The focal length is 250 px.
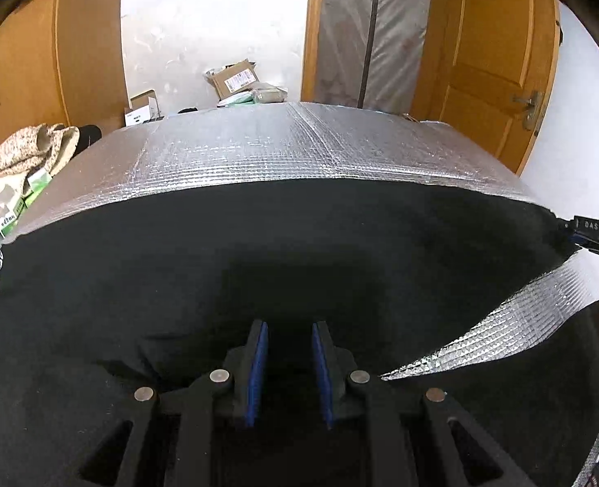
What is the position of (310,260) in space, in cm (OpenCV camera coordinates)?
(0.7, 1.1, 16.0)

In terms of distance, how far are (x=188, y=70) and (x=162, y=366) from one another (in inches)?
54.09

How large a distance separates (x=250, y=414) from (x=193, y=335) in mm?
67

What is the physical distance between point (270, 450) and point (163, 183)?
235mm

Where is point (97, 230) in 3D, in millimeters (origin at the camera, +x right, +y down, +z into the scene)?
(-168, -15, 161)

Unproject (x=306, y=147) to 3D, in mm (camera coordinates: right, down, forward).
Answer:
(9, -118, 292)

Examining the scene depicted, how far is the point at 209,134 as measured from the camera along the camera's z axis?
1.033 ft

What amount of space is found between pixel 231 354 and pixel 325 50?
1638mm

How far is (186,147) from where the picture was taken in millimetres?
282

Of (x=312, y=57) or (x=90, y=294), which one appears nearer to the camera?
(x=90, y=294)

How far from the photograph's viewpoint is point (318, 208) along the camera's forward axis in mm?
200

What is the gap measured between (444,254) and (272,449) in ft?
0.590

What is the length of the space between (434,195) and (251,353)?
248 millimetres

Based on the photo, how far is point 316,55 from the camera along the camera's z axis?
3.320ft

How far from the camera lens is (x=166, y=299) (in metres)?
0.128

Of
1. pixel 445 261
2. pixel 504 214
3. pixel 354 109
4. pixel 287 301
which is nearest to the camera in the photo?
pixel 287 301

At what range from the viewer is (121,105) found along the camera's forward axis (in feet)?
2.984

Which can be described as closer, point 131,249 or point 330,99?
point 131,249

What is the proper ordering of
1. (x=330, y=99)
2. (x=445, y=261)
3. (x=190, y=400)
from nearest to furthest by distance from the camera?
1. (x=190, y=400)
2. (x=445, y=261)
3. (x=330, y=99)

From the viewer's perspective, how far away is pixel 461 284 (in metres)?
0.157

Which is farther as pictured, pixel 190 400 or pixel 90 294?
pixel 90 294

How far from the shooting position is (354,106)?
148.4 cm

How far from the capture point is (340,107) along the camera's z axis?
0.483 metres
